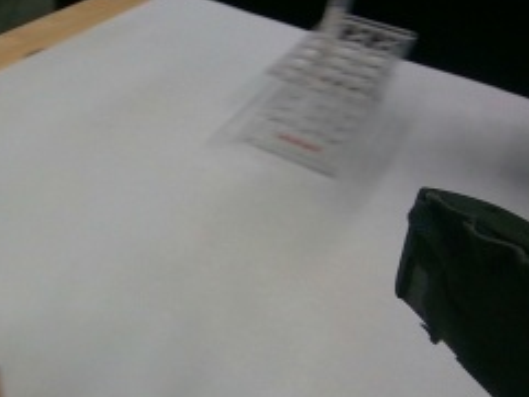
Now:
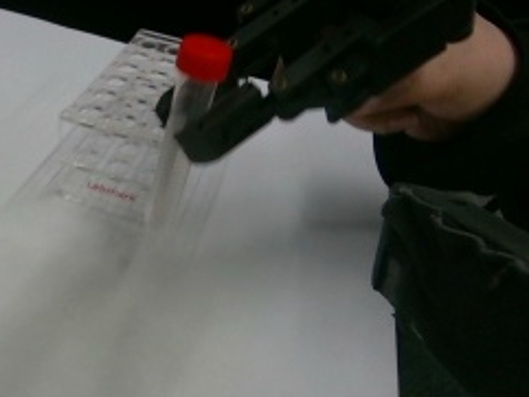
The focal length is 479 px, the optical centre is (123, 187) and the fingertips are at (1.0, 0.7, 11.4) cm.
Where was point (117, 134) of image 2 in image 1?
[312, 90]
